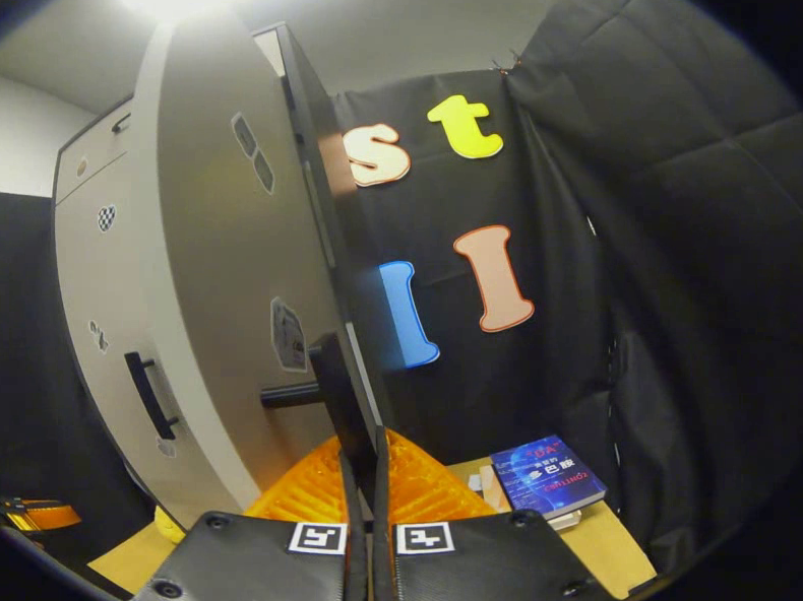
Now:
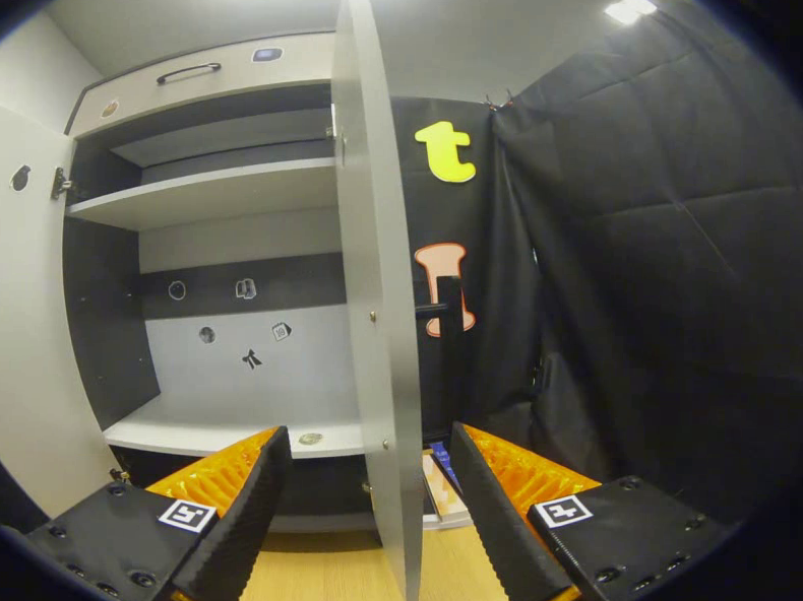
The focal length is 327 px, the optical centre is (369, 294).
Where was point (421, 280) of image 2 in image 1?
[464, 272]
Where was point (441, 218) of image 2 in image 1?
[476, 200]
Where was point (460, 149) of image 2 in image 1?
[481, 121]
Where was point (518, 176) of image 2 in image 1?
[552, 138]
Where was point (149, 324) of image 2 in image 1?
hidden
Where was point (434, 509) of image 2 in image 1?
hidden
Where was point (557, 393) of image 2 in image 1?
[636, 380]
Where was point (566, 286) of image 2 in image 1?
[630, 256]
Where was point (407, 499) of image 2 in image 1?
moved
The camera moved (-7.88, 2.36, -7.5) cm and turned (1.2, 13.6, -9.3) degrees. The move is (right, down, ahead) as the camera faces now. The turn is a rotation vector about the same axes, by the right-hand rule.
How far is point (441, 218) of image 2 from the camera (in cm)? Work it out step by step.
Match in image 1: (476, 200)
Lens distortion: too large to triangulate
Depth by eye ≈ 89.2 cm
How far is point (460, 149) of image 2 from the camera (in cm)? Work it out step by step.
Match in image 1: (481, 121)
Lens distortion: too large to triangulate
Depth by eye ≈ 91.1 cm
